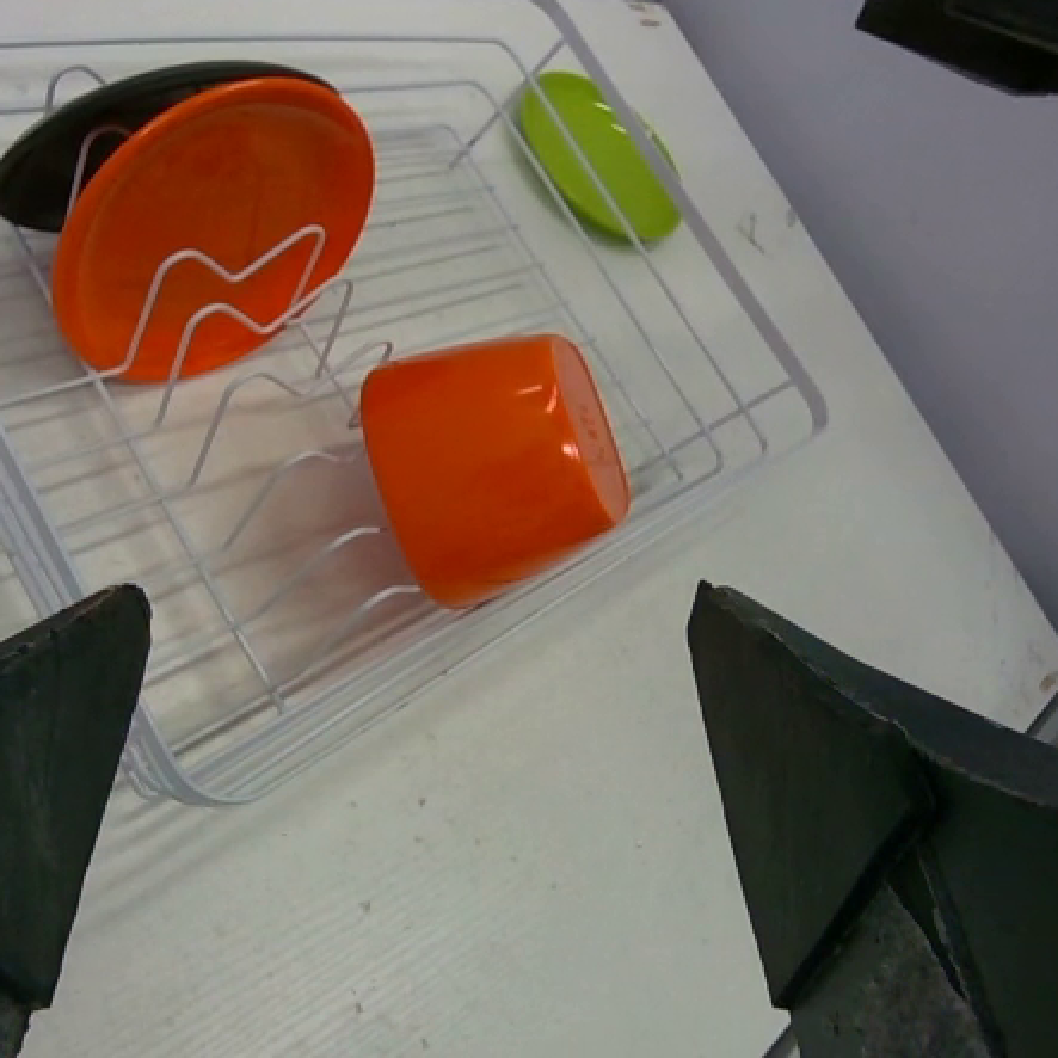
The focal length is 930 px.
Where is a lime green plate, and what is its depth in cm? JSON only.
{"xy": [631, 185], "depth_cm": 70.0}
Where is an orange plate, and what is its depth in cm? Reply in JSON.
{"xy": [256, 161], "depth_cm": 36.4}
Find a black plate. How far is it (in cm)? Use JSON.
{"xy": [27, 185], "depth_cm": 35.3}
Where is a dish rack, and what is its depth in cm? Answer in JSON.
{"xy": [218, 490], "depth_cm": 42.0}
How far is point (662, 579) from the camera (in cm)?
55.3
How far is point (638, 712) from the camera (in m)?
0.498
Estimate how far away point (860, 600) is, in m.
0.651
